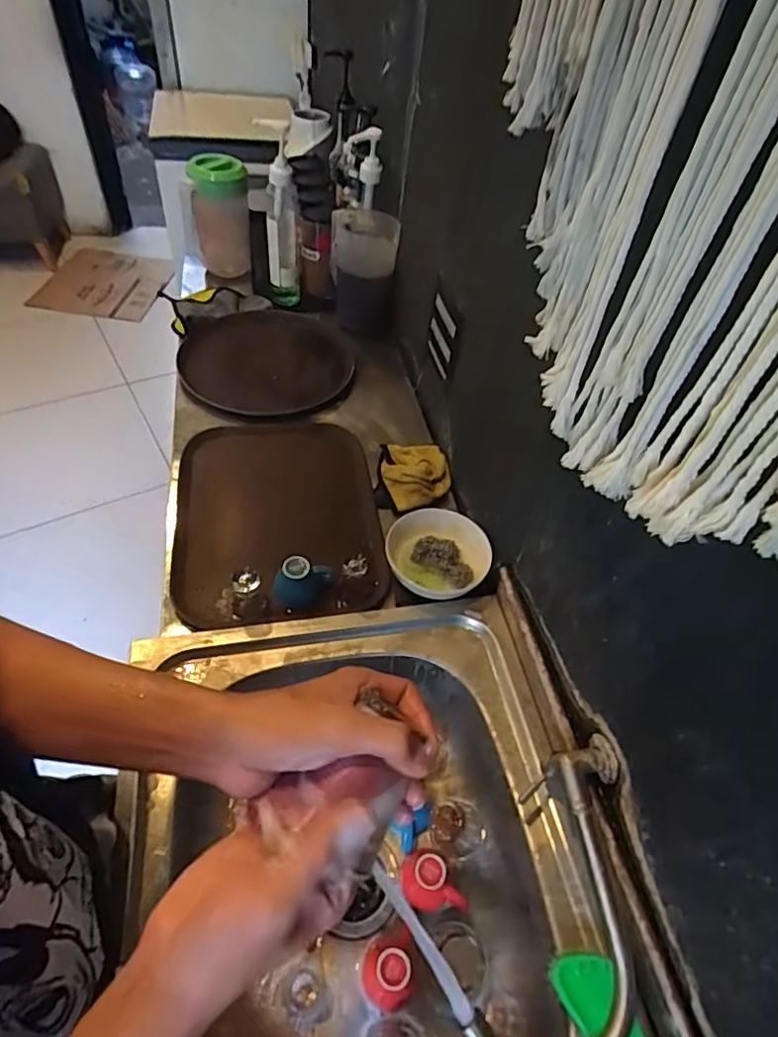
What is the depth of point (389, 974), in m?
0.570
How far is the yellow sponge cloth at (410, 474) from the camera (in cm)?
95.2
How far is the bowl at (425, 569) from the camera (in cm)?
81.3
